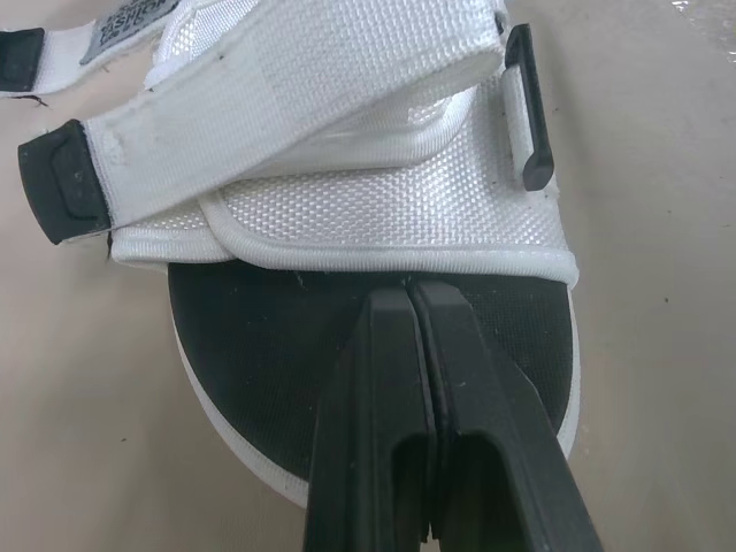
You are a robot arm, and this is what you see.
Quick one: depth of pixel (201, 303)?
Approximately 10.3 centimeters.
What distance is pixel (644, 170) from the camera at?
The depth is 12.7 centimeters.
Report the depth value at pixel (192, 237).
10.5 centimeters, roughly.
What's the range from the camera to pixel (230, 186)?
Roughly 10.1 centimeters.
How much distance separates the camera from pixel (301, 452)?
About 8.9 centimeters.
Let me know the depth of pixel (576, 465).
Around 8.3 centimeters.
What distance separates pixel (610, 464) from the camera?
Approximately 8.3 centimeters.
What's the 3D distance pixel (644, 170) to pixel (192, 237)?
Around 12.4 centimeters.
